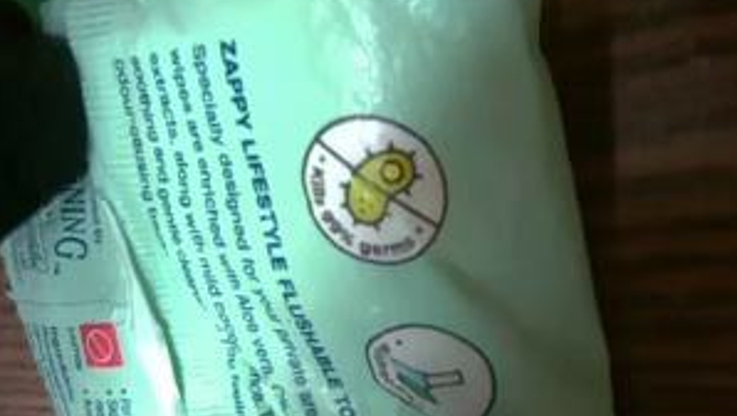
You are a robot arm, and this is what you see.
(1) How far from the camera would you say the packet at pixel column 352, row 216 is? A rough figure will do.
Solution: 7 centimetres
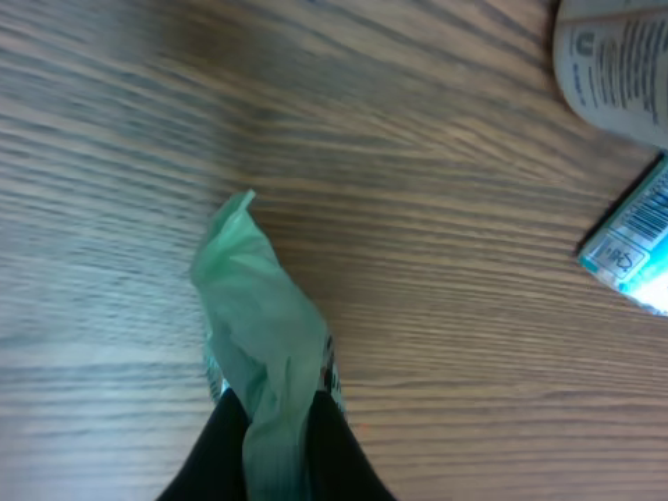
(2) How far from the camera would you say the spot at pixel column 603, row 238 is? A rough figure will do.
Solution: 17 centimetres
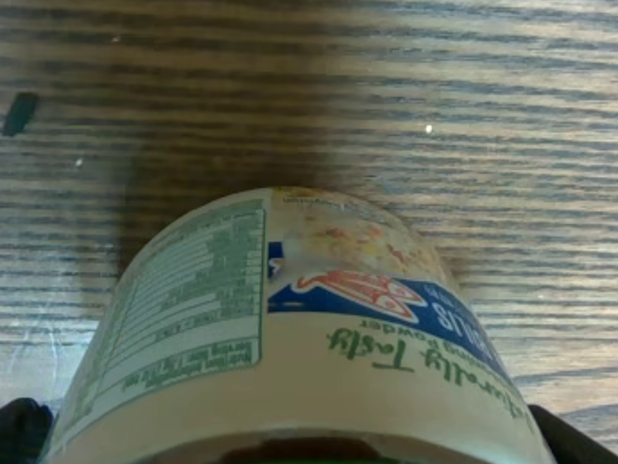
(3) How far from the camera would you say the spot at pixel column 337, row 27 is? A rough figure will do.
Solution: 9 centimetres
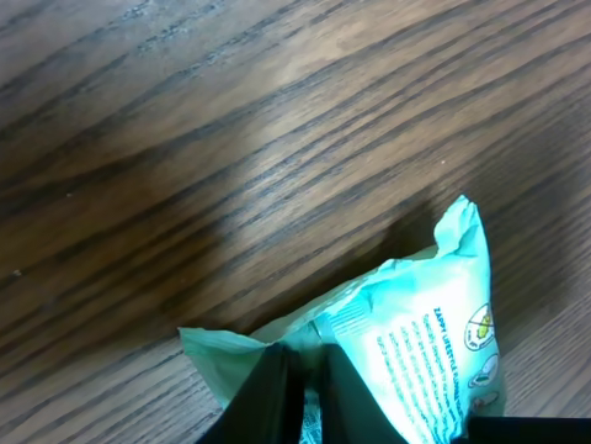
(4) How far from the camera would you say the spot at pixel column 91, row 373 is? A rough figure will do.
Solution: 9 centimetres
